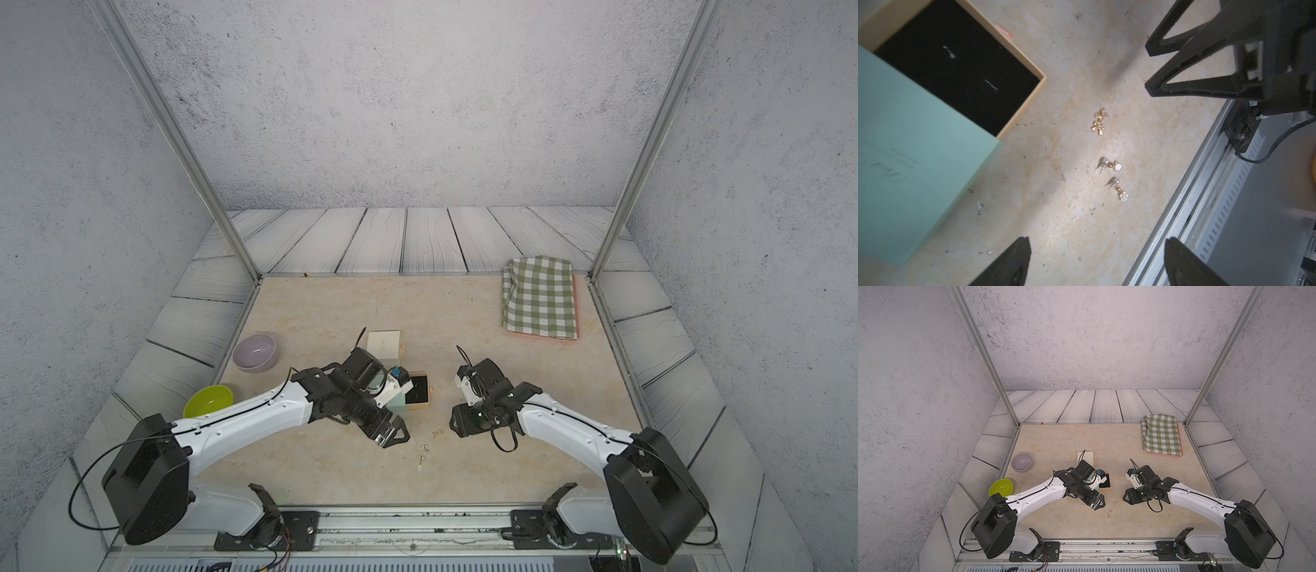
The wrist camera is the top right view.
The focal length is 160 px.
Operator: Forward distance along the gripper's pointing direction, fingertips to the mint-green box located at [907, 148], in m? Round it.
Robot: Roughly 0.02 meters ahead of the tips.
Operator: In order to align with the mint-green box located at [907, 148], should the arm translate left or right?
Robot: Left!
